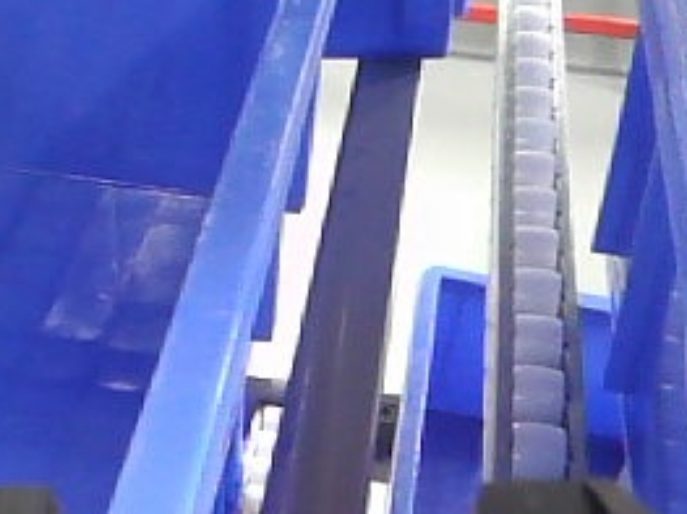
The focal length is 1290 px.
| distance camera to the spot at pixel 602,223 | 63.0 centimeters |
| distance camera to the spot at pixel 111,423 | 52.0 centimeters |
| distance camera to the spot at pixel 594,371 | 62.8 centimeters |
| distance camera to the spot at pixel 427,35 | 73.8 centimeters |
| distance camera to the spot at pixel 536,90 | 77.5 centimeters |
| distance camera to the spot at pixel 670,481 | 47.0 centimeters |
